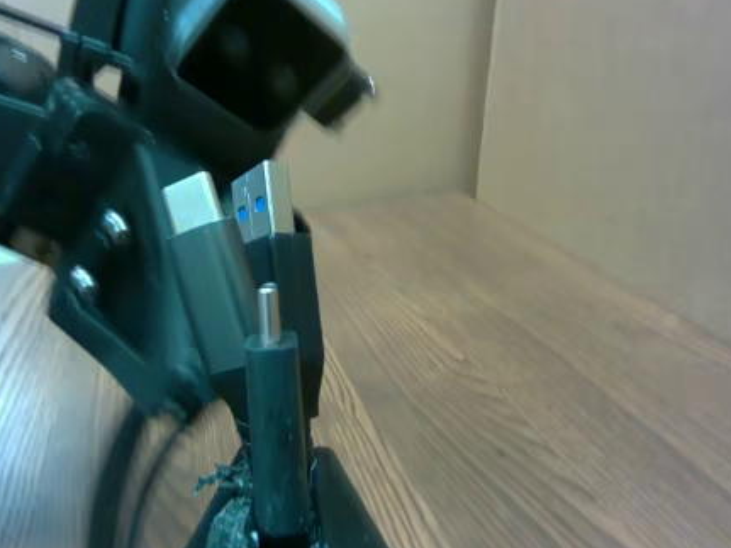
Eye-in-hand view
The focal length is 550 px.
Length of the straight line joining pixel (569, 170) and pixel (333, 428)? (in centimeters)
50.5 centimeters
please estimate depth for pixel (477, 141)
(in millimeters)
1014 millimeters
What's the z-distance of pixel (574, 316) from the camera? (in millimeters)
651 millimeters
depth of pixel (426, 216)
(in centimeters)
94.2 centimeters
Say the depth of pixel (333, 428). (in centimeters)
48.2 centimeters
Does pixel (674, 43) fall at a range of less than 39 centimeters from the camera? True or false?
false
